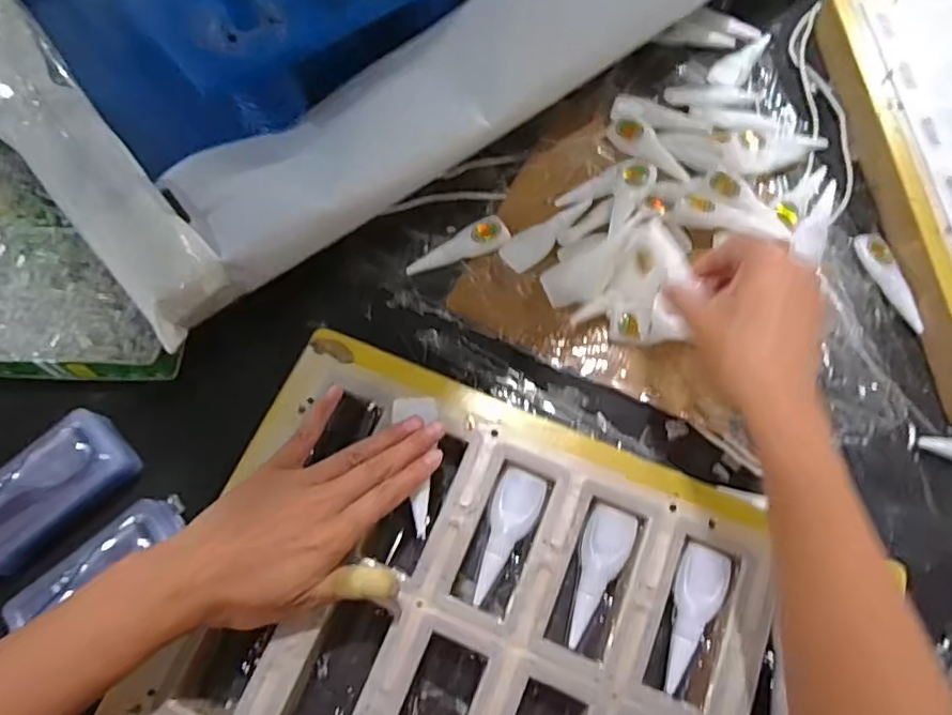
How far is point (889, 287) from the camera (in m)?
0.493
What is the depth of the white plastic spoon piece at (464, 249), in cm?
50.2
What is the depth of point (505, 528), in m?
0.398
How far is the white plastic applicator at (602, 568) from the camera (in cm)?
39.4
